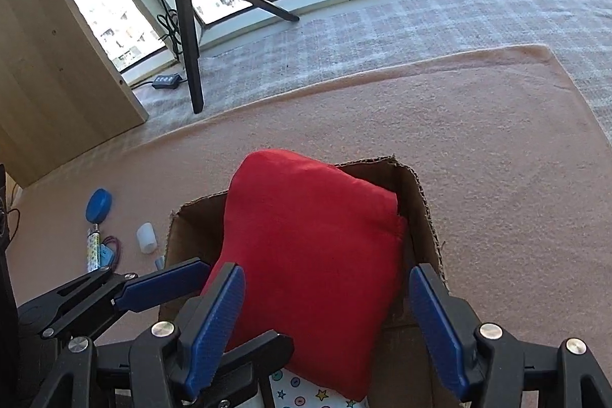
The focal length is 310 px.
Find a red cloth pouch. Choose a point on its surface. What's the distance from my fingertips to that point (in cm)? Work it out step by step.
Where the fingertips would meet: pixel (328, 274), depth ≈ 12.9 cm
Red cloth pouch: pixel (314, 271), depth ≈ 14.5 cm
Ahead = object depth − fingertip depth = 14.5 − 12.9 = 1.6 cm
Right of the fingertips ≈ -0.6 cm
Down from the fingertips ≈ 0.3 cm
Distance = √(ahead² + right² + down²) = √(1.6² + (-0.6)² + 0.3²) = 1.7 cm
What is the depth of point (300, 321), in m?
0.14
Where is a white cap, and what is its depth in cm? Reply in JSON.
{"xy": [146, 237], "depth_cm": 27.7}
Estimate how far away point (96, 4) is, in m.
0.35
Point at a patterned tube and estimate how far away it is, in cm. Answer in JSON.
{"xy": [93, 251], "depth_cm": 28.5}
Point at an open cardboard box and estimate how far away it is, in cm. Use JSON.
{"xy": [196, 236], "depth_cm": 21.9}
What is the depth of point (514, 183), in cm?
20.7
